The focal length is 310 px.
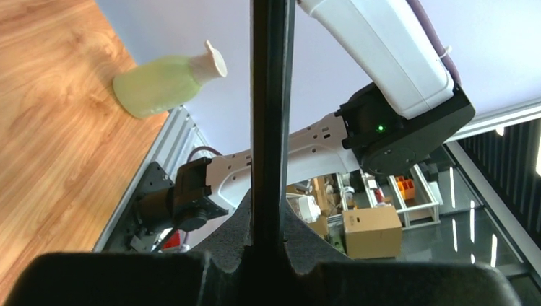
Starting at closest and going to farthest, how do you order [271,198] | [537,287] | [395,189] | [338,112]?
[271,198], [338,112], [537,287], [395,189]

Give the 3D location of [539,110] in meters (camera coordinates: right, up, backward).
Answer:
(0.600, 0.094, -0.695)

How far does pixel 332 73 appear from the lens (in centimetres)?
66.4

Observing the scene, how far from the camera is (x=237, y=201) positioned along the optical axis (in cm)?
42.5

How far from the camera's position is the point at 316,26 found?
60.0cm

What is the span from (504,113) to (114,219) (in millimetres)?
828

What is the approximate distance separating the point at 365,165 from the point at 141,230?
33.9cm

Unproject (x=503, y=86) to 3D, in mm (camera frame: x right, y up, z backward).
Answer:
(513, 147, -685)

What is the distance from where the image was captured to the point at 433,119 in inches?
11.65

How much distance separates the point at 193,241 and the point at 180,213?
187 millimetres

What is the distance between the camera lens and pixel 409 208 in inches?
169.65

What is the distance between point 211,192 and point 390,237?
4.082 metres

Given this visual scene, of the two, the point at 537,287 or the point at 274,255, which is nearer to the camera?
the point at 274,255

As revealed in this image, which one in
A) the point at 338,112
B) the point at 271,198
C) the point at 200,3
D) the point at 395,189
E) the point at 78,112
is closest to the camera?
the point at 271,198

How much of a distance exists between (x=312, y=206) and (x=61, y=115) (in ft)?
1.999

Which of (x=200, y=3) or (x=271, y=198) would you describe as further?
(x=200, y=3)

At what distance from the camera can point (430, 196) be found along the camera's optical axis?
14.052 ft

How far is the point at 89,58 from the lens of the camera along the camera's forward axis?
1.596ft

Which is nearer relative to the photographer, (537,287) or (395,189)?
(537,287)

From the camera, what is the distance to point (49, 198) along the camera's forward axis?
35.6 cm

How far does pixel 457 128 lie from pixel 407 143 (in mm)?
47

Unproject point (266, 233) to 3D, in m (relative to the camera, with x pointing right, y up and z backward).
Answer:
(-0.001, -0.021, -0.080)

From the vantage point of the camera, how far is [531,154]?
3.352 metres
